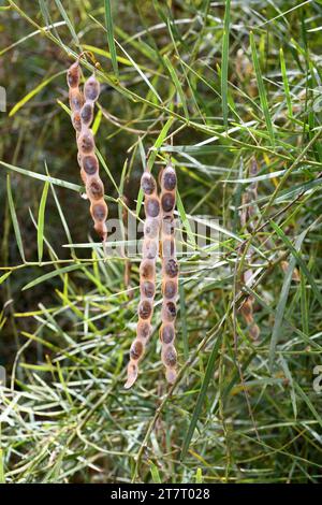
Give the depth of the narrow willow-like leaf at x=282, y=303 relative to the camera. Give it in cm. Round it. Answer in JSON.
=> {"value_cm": 71}
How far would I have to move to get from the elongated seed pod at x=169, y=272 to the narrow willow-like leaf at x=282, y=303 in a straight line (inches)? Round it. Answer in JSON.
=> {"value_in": 3}
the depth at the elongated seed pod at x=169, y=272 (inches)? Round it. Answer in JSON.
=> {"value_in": 26}
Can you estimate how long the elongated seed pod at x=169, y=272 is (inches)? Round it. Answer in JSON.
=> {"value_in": 4}
